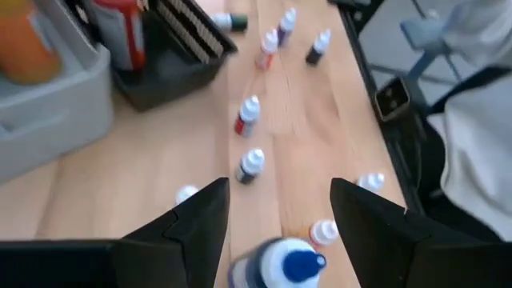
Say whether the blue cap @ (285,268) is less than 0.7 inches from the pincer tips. no
